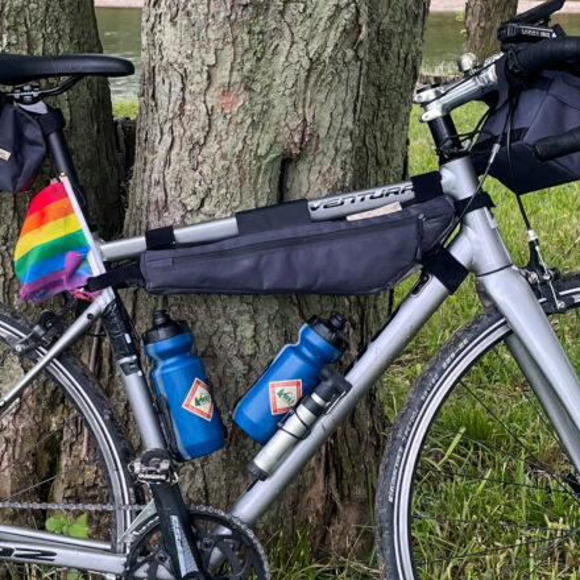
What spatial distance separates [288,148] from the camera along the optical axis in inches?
88.3

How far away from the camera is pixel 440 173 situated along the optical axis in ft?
6.81

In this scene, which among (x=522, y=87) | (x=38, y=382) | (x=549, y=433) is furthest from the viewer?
(x=549, y=433)

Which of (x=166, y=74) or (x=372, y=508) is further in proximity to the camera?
(x=372, y=508)

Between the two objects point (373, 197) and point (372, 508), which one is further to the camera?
point (372, 508)

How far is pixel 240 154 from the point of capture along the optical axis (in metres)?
2.23

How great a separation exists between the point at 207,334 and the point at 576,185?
4099mm

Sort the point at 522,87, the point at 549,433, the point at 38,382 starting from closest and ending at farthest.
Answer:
the point at 522,87 < the point at 38,382 < the point at 549,433

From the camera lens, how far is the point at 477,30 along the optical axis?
867 centimetres

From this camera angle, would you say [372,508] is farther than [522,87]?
Yes

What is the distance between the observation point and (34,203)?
2.12 m

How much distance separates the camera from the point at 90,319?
2116 mm

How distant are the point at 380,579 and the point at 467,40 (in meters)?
7.22

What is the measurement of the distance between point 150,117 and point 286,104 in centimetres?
33

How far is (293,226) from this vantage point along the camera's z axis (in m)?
2.06

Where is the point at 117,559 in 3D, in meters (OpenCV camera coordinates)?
(-0.37, 0.58, 2.14)

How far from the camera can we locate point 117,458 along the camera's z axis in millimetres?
2171

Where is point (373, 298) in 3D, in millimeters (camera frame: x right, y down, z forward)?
(218, 20, 2597)

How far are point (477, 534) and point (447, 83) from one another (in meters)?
1.22

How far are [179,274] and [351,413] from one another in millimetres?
605

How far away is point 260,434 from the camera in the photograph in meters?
2.19

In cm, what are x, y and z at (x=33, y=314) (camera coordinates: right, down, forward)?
(-63, 6, 239)

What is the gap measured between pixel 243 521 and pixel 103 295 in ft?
1.90
